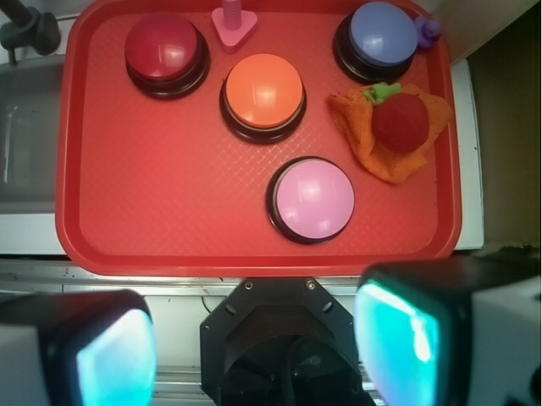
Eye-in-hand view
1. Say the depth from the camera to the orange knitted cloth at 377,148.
about 26.9 cm
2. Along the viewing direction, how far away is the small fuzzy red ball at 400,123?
about 23.3 cm
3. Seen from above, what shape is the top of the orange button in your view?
Round
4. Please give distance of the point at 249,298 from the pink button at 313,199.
about 11.3 cm
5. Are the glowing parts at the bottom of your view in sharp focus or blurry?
Blurry
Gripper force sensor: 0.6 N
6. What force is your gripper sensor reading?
0.6 N
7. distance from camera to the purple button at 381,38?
about 26.6 cm
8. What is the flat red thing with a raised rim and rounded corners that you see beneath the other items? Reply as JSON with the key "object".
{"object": "tray"}
